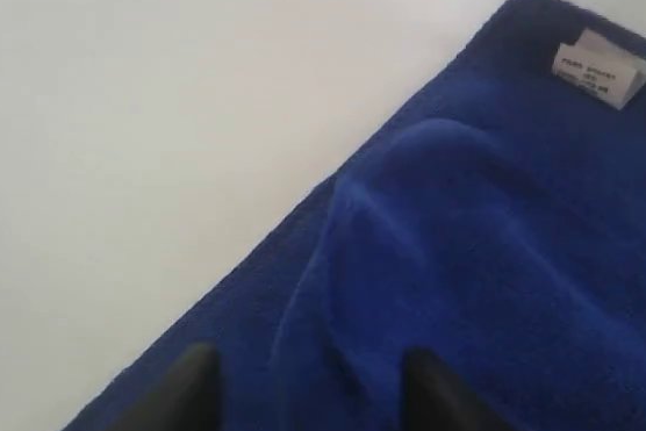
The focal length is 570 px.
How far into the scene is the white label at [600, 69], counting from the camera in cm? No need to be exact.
approximately 19 cm
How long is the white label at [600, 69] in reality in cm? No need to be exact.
approximately 3 cm
